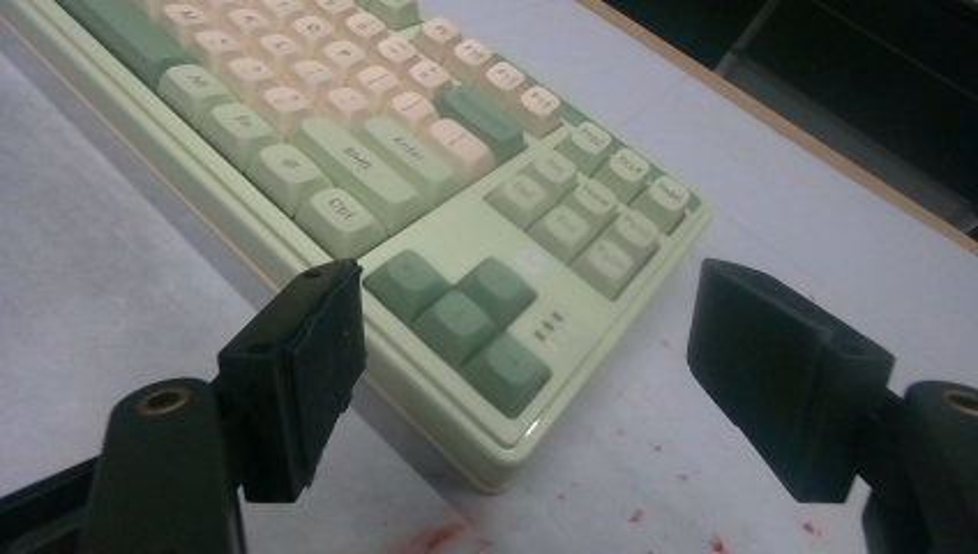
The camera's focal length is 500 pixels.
**Question:** Looking at the picture, what's the actual width of the Ctrl key @ x=335, y=218 (cm)?
**Answer:** Just about 2.2 centimeters.

**Question:** Tell me which of the keyboard and the Ctrl key @ x=335, y=218 sits nearer to the lens.
**Answer:** The Ctrl key is nearer.

